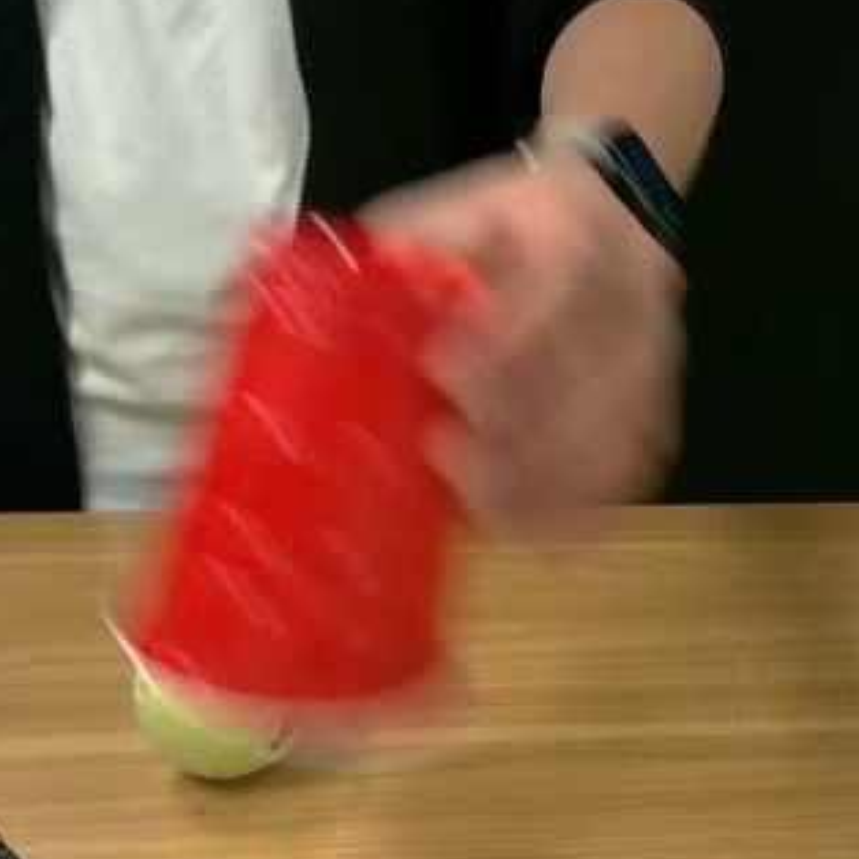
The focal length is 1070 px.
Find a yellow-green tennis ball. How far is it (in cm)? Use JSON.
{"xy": [217, 748], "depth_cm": 38.8}
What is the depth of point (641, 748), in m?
0.42
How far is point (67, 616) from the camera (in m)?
0.52
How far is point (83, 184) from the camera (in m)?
0.59
